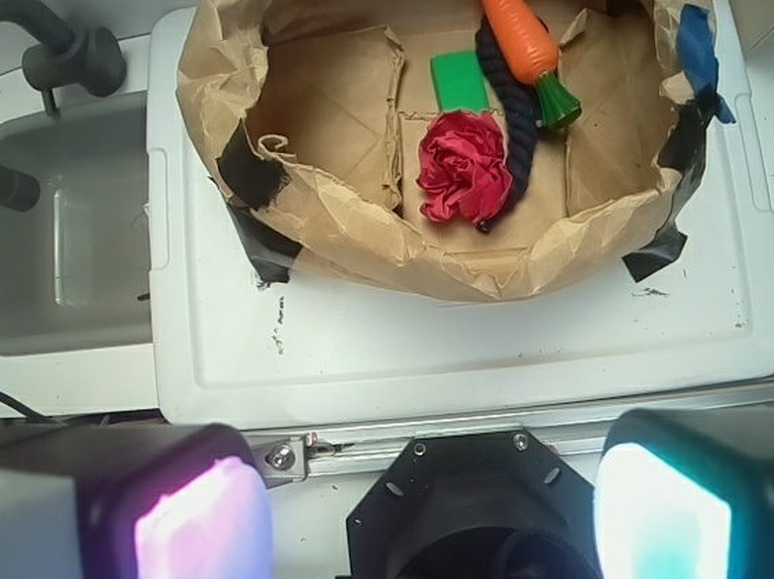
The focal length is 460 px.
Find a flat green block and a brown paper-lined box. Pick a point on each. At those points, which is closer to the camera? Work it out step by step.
Flat green block: at (460, 79), depth ≈ 28.1 cm
Brown paper-lined box: at (225, 79), depth ≈ 19.0 cm
Compare the depths: 19.0 < 28.1
Closer: brown paper-lined box
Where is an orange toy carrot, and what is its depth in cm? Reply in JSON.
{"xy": [515, 21], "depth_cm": 26.3}
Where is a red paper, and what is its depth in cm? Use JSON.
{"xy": [467, 167], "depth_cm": 23.7}
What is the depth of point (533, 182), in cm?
28.4
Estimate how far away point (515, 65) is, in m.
0.266
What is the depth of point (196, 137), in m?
0.201
